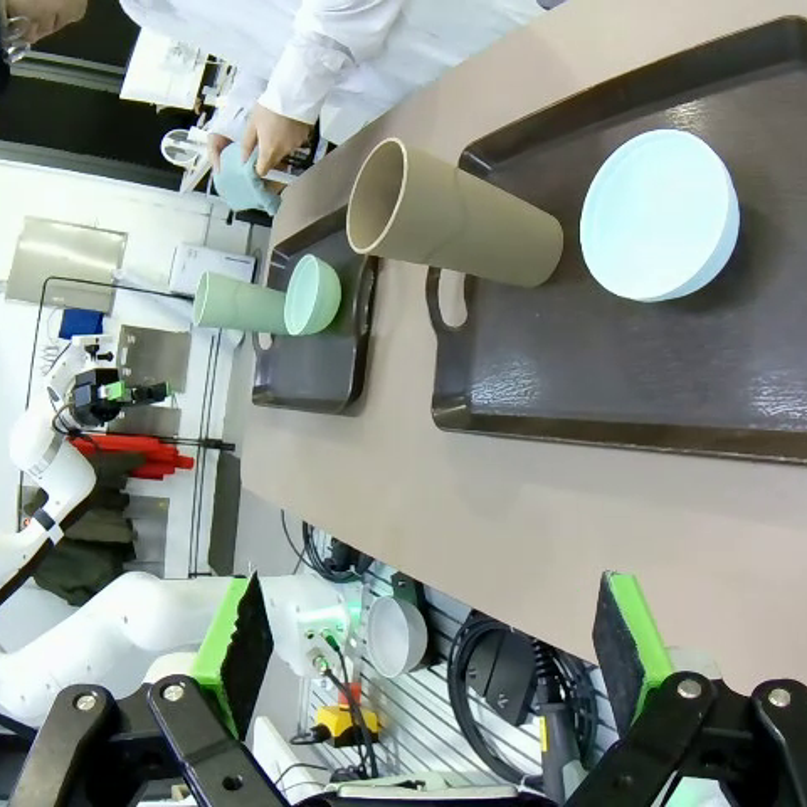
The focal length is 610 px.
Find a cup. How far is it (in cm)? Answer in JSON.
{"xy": [417, 210], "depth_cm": 39.1}
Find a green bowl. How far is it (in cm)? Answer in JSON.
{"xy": [311, 298], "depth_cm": 80.6}
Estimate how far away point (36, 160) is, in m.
3.380
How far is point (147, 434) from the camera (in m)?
4.063
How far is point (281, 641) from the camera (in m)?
0.975
